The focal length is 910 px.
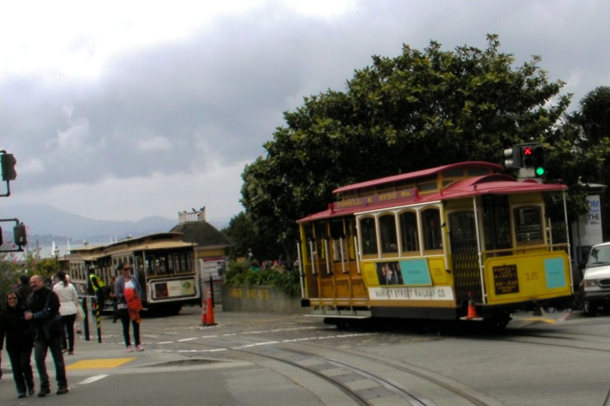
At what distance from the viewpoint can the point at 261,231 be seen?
32.6 m

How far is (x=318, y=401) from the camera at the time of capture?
10578 millimetres

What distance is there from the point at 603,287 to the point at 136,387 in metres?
12.5

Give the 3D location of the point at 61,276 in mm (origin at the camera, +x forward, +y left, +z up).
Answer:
(17516, 4707, -1414)

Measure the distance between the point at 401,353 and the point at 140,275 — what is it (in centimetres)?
2133

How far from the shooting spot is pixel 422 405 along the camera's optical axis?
32.3ft

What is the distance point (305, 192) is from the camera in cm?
2712

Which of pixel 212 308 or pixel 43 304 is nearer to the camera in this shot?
pixel 43 304

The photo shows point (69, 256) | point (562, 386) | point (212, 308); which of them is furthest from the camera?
point (69, 256)

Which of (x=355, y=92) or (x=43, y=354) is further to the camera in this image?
(x=355, y=92)

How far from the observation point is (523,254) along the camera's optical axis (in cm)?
1675

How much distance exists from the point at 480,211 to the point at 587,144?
2518 cm

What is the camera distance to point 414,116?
1033 inches

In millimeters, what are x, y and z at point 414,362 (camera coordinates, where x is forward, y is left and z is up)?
(13695, -1649, -2400)

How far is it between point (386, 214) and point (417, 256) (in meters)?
1.29

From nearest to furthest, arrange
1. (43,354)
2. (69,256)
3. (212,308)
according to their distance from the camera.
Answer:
1. (43,354)
2. (212,308)
3. (69,256)

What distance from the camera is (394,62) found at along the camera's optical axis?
27531 mm

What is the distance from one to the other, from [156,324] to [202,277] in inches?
284

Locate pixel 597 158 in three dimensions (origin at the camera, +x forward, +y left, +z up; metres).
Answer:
(25.58, -8.25, 1.24)

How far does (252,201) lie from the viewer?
1136 inches

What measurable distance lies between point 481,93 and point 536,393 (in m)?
16.9

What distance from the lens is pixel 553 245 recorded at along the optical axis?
55.4 ft

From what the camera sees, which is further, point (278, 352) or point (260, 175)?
point (260, 175)
